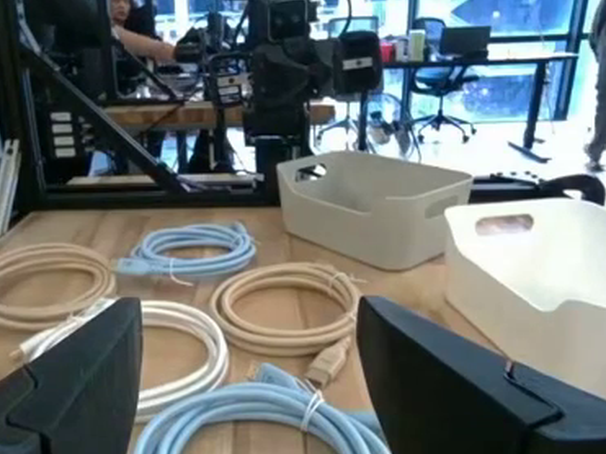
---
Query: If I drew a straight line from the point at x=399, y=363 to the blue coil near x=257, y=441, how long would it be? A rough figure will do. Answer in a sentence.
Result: My estimate is 26 cm.
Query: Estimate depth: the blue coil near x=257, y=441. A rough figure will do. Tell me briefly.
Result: Close to 32 cm.
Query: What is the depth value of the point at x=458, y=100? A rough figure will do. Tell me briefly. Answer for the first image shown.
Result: Looks like 456 cm.
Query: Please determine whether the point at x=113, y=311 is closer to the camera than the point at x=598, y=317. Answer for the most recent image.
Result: yes
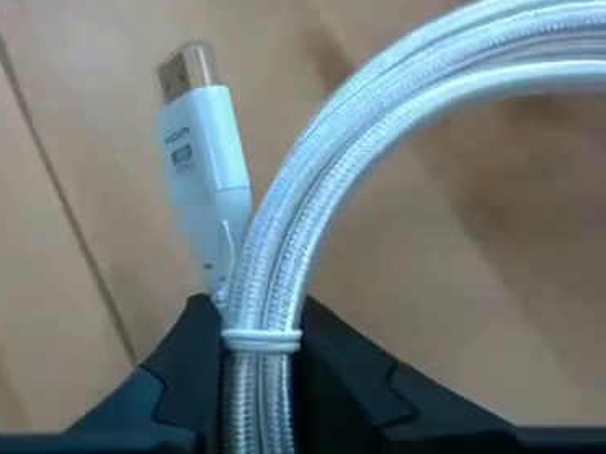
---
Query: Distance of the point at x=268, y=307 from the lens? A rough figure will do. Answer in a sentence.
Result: The depth is 9 cm.
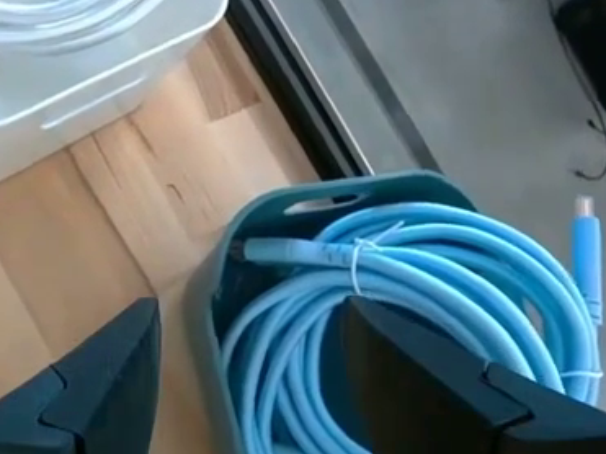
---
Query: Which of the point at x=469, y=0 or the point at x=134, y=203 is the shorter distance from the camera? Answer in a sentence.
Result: The point at x=134, y=203 is closer.
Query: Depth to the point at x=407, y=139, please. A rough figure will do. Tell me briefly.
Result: About 167 cm from the camera.
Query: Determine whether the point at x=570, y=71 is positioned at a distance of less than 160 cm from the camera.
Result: no
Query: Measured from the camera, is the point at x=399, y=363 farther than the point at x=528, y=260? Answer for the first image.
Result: no
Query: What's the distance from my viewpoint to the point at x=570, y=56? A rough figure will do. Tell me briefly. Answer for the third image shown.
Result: Close to 231 cm.
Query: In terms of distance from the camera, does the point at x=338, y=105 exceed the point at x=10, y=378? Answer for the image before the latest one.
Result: no
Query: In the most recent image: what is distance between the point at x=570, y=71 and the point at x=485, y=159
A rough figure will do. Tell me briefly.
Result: Roughly 73 cm.
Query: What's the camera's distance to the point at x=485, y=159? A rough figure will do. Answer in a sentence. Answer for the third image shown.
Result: It's 185 cm away.
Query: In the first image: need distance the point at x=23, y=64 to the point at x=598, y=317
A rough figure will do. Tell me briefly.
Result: Just about 70 cm.
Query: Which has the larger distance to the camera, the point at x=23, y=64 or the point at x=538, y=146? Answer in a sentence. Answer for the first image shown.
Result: The point at x=538, y=146 sits farther back.
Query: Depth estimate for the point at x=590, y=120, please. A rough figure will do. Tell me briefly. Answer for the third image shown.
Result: Close to 225 cm.
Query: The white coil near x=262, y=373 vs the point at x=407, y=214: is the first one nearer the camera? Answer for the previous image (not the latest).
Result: yes
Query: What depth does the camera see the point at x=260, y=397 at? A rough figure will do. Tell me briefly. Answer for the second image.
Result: Looks like 8 cm.
